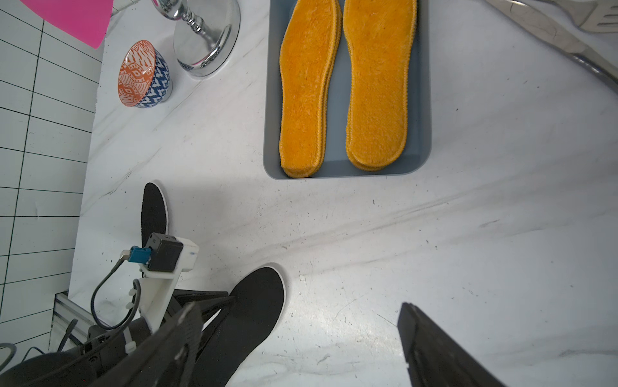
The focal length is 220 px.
[INFO] the surface at (426, 241) z-depth (centimetres): 22.7
[INFO] the surface at (242, 106) depth (from camera) (centimetres): 35.5
[INFO] distance camera to the surface at (170, 97) (centimetres): 44.0
[INFO] the surface at (104, 266) z distance from camera (centimetres): 48.9
[INFO] 3D dist the surface at (104, 266) to the surface at (242, 106) (centimetres): 47.1
[INFO] closest between the surface at (431, 74) and the surface at (144, 181): surface at (431, 74)
[INFO] the surface at (358, 209) depth estimate (centimetres): 26.1
[INFO] the surface at (431, 74) ↔ the surface at (426, 241) distance (centimetres): 17.3
